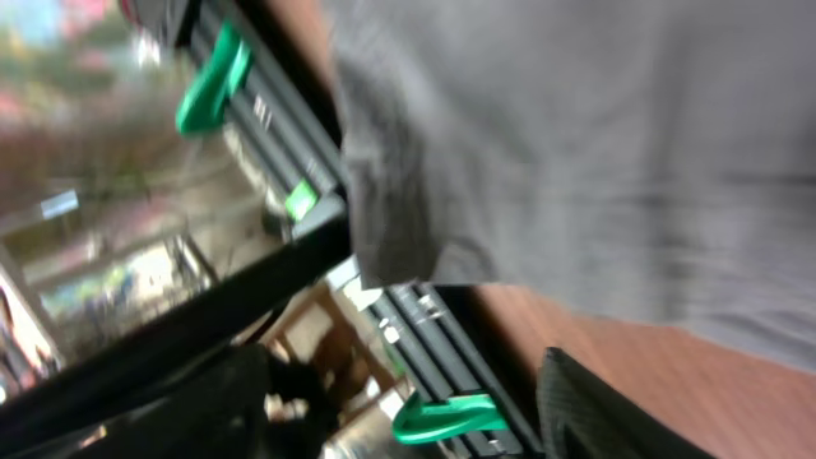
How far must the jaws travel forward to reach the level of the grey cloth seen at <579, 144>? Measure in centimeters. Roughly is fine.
9 cm.

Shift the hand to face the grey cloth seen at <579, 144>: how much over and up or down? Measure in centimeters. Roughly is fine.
7 cm right, then 3 cm up.

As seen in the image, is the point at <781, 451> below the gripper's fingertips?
Yes.

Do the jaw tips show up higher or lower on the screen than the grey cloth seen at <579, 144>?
Lower.

